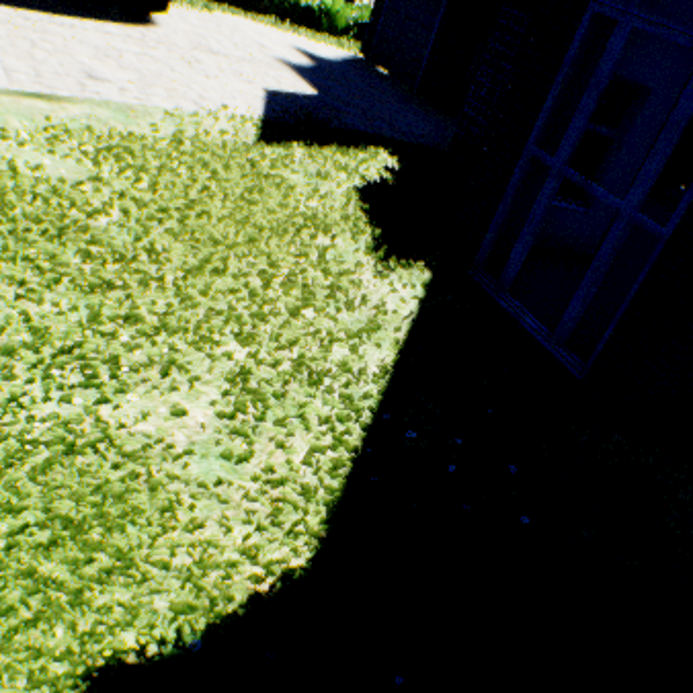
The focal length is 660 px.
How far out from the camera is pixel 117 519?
4869 millimetres

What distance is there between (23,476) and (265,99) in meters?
11.5

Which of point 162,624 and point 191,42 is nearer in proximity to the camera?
point 162,624

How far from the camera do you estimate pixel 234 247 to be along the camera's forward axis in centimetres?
874

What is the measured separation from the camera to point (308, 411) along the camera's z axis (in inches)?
244

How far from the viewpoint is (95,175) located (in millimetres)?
9405

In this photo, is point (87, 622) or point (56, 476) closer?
point (87, 622)

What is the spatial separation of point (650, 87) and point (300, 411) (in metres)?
8.04

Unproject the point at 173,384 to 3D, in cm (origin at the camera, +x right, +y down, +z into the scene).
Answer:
(-160, 39, 626)

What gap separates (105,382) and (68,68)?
9475 mm

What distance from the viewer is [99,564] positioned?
455 cm

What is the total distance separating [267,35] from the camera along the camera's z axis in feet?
68.2

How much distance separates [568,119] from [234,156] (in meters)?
5.61

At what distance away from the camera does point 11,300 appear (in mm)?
6757

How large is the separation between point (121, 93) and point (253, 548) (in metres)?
10.5

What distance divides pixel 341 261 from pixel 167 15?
13.8m

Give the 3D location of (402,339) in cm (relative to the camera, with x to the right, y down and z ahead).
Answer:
(69, -5, 781)

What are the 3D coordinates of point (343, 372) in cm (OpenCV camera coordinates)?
(-2, 31, 693)

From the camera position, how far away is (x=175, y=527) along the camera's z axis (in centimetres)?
494

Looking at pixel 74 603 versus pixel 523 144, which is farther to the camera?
pixel 523 144

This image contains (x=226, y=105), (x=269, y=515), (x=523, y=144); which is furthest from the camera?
(x=226, y=105)

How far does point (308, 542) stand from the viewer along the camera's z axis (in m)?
4.84

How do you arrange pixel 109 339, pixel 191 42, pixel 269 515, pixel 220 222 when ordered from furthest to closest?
pixel 191 42, pixel 220 222, pixel 109 339, pixel 269 515
